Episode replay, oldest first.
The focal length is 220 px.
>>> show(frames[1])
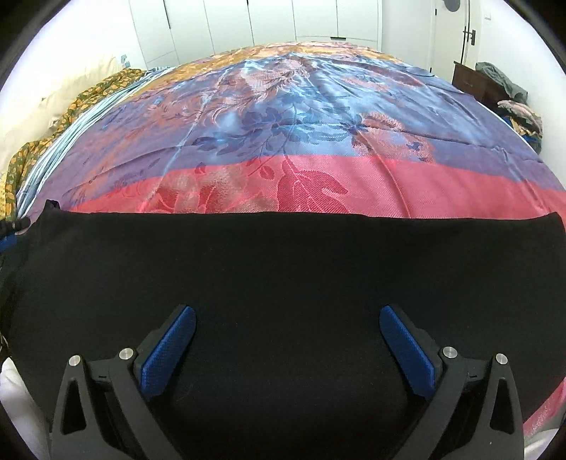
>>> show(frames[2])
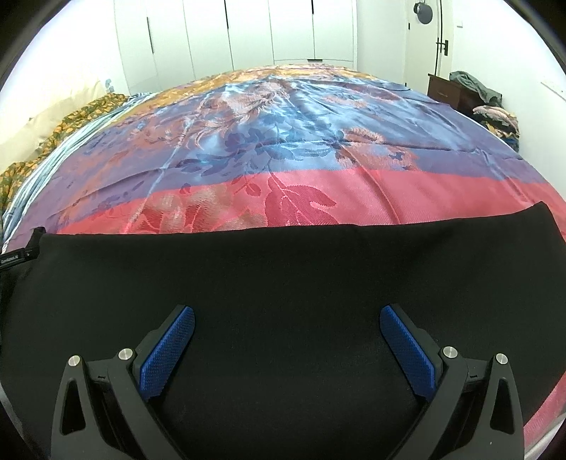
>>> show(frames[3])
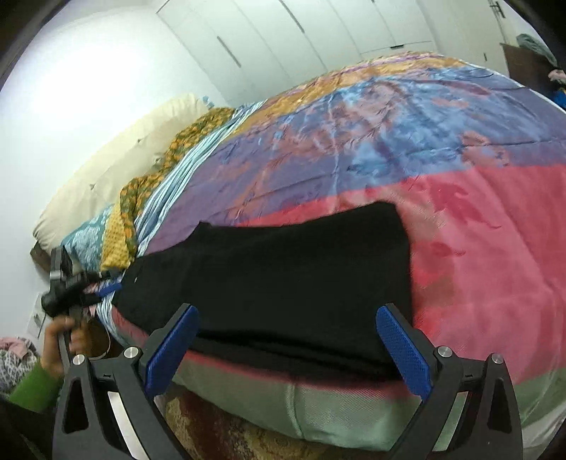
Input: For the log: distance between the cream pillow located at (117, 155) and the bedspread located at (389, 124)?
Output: 53.4in
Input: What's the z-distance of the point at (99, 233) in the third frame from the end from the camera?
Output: 5.7in
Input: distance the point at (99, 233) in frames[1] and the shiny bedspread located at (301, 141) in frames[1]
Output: 8.3in
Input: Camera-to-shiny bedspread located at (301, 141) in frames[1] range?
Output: 7.6in
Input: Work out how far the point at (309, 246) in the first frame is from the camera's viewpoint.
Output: 4.8in
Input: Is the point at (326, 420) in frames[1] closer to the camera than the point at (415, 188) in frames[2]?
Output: Yes
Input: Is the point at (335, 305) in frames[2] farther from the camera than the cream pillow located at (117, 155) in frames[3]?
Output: No
